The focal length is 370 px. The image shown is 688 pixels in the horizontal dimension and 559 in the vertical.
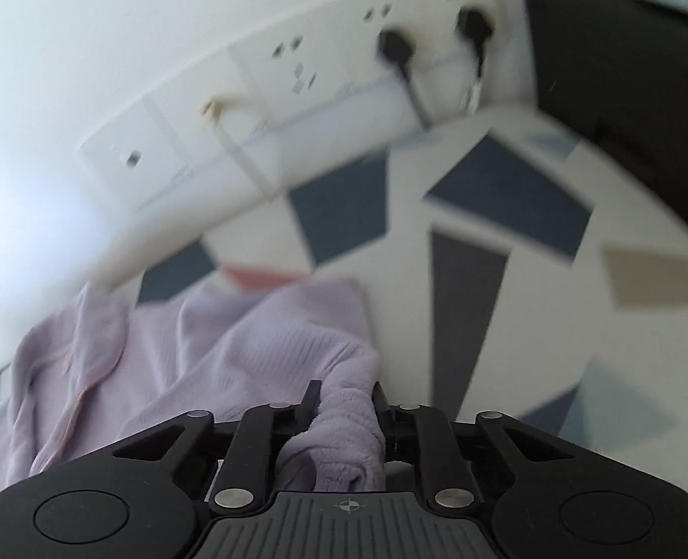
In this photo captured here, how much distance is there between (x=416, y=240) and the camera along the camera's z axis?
25.8 cm

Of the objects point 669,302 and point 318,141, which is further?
point 318,141

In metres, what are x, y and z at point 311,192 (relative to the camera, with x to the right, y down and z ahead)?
(-0.030, -0.080, 0.341)

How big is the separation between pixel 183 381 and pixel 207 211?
0.678ft

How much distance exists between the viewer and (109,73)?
239 millimetres

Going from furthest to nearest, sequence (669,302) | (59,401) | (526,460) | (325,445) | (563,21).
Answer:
(59,401) → (563,21) → (669,302) → (325,445) → (526,460)

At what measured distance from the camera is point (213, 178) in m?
0.333

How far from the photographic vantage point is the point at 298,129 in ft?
1.067

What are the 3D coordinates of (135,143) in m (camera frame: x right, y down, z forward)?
(-0.187, -0.124, 0.287)

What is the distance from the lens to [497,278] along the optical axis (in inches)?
8.54

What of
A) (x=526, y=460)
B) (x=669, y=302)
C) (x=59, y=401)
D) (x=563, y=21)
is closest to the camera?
(x=526, y=460)

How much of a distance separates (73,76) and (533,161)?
0.396 m

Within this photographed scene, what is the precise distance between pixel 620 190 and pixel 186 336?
0.324 meters

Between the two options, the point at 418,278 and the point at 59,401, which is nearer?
the point at 418,278

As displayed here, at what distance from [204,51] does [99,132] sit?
4.60 inches

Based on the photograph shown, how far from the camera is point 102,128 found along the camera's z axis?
10.50 inches

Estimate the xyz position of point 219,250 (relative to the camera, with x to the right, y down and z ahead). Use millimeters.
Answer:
(-115, -28, 337)

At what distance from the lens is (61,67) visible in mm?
216

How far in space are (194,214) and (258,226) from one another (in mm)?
72

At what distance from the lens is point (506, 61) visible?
31.7cm

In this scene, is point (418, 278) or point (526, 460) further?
point (418, 278)

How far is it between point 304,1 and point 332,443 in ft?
1.045

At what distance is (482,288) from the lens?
216mm
